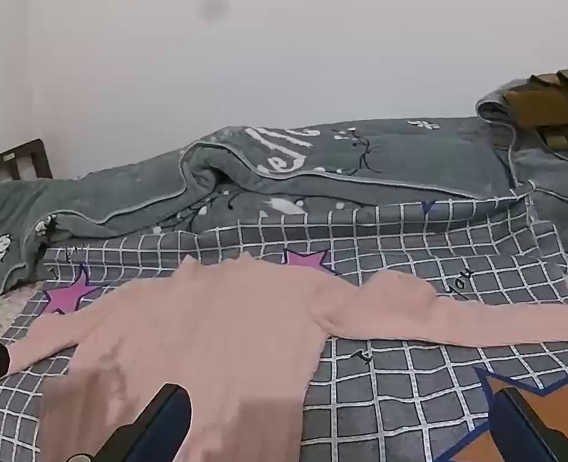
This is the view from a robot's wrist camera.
> Compared to the point at (412,427), how much farther from the lens is the point at (112,164)? In cm, please.
91.4 cm.
> Find the distance between the point at (436,279) and the camera. In cm, please.
50.5 cm.
> Pick the farther one: the point at (419,444) or the point at (458,2).
The point at (458,2).
> From this vantage point, how far off is the point at (208,457)? In cm, please.
28.4 cm.
> Let me know the depth of the point at (35,383). In cm, please.
40.3 cm.
> Next, the distance between the point at (112,164) and the point at (458,2). In cm, please.
121.1 cm.
